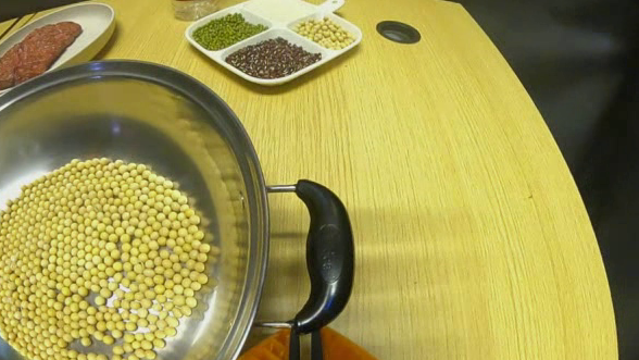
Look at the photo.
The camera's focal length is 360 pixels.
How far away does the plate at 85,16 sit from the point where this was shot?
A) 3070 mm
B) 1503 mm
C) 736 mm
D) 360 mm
D) 360 mm

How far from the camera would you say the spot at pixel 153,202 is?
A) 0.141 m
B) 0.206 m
B) 0.206 m

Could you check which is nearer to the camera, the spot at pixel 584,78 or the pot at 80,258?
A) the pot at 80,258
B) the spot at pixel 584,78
A) the pot at 80,258

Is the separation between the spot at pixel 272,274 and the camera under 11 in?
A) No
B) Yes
B) Yes

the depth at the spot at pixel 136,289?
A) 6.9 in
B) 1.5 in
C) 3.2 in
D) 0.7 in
A) 6.9 in

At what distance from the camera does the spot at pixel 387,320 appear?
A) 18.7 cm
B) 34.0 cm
A) 18.7 cm

